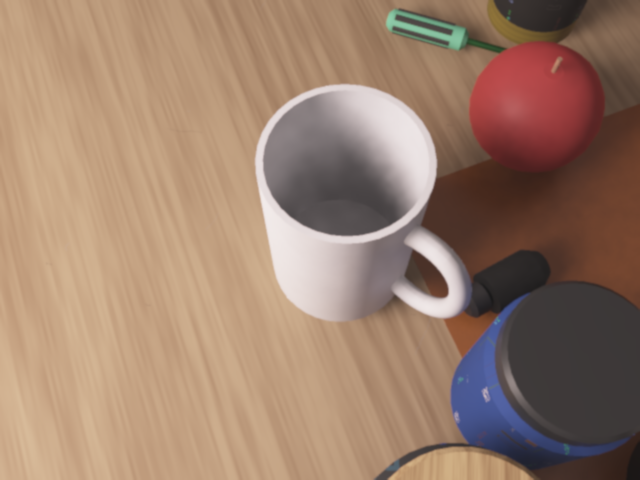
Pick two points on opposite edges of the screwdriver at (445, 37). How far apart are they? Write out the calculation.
Actual size ≈ 1.6 cm
Opposite edges: (443, 47), (450, 22)
Size in pixels = √((450 - 443)² + (47 - 22)²) = 26 px
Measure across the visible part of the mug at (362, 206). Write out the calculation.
Actual size ≈ 7.5 cm
Opposite edges: (266, 227), (430, 192)
Size in pixels = √((430 - 266)² + (227 - 192)²) = 168 px
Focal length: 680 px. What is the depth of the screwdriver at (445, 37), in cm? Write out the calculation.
Depth = focal length × actual size / size in pixels = 680 × 1.6 / 26 = 41.8 cm
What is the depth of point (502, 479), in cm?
24.0
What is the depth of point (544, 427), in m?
0.252
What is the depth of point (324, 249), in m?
0.279
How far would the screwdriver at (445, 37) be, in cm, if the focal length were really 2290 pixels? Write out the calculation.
Depth = focal length × actual size / size in pixels = 2290 × 1.6 / 26 = 140.9 cm
